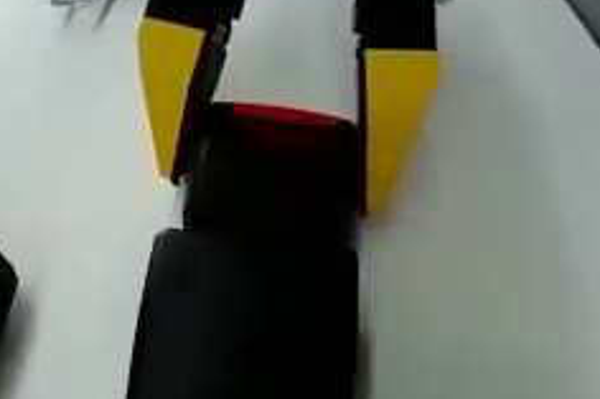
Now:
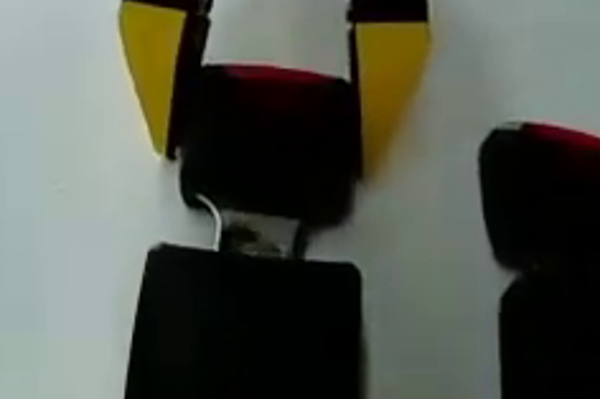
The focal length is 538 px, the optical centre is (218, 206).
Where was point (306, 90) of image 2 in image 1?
moved
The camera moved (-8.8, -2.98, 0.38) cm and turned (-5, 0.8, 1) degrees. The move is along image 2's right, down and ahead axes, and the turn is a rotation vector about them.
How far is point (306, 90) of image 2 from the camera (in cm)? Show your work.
In image 1: it moved, so can't triangulate
Depth by eye ~ 16.4 cm
